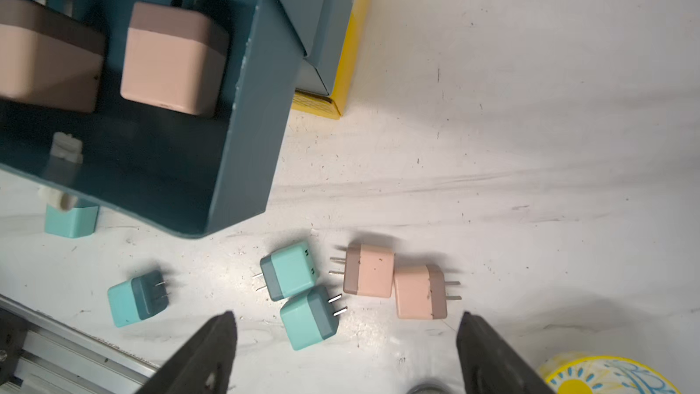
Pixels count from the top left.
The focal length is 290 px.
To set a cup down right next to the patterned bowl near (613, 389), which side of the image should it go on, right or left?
right
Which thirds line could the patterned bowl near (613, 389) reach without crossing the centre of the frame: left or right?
right
